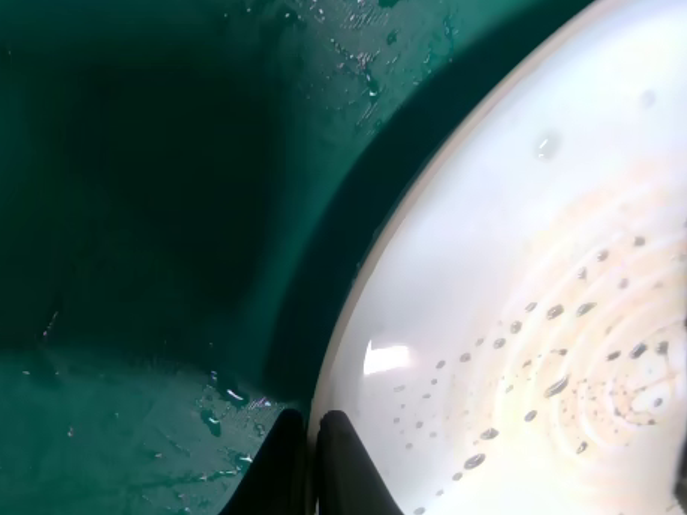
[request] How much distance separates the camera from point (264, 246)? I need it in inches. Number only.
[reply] 3.6
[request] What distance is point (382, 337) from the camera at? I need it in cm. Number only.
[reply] 10.0
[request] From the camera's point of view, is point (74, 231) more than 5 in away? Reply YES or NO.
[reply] NO
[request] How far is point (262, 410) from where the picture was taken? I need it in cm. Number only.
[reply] 10.4
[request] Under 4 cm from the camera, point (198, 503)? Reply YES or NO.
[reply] NO
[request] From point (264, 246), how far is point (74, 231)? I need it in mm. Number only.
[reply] 34
